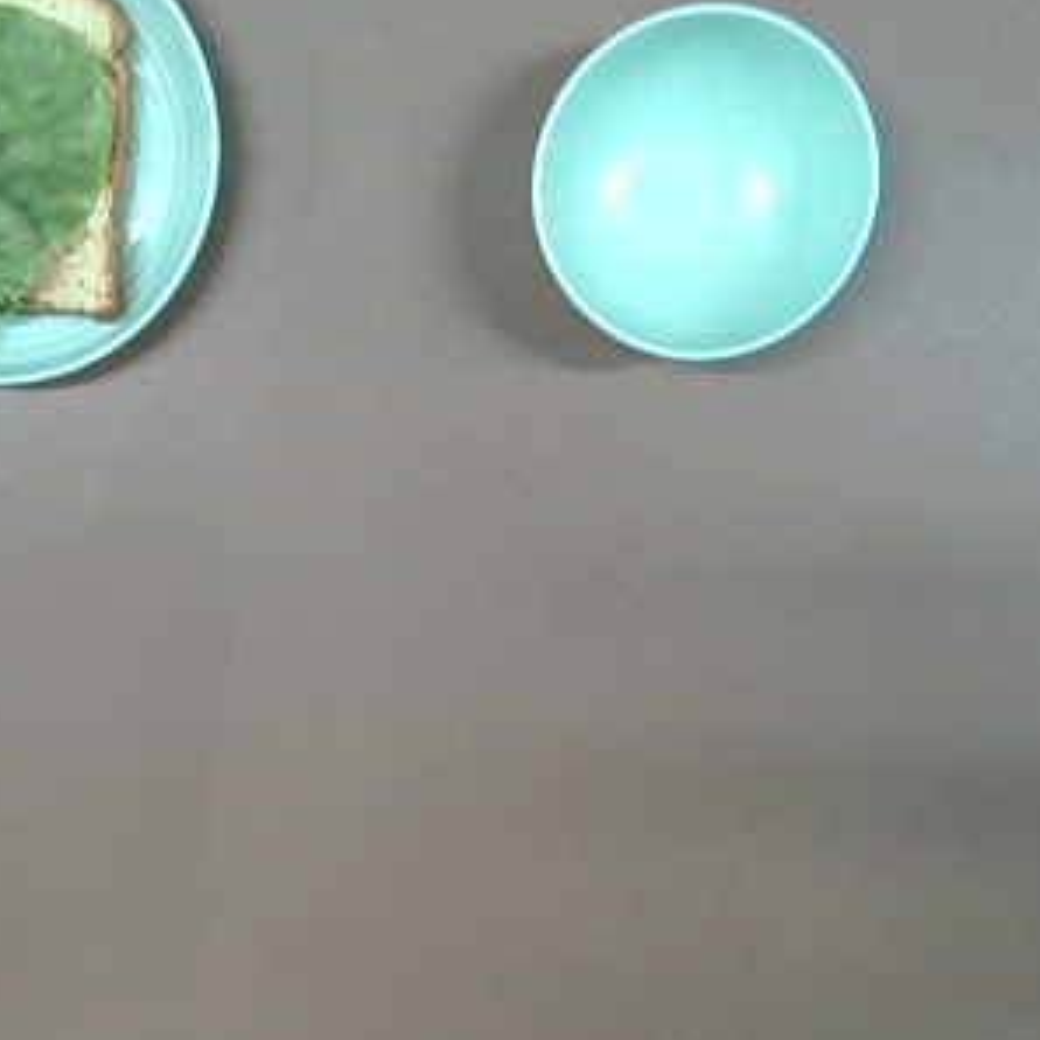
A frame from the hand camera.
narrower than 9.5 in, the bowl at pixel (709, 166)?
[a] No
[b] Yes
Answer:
[b] Yes
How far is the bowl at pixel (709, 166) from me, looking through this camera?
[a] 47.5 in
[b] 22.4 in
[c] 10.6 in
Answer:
[b] 22.4 in
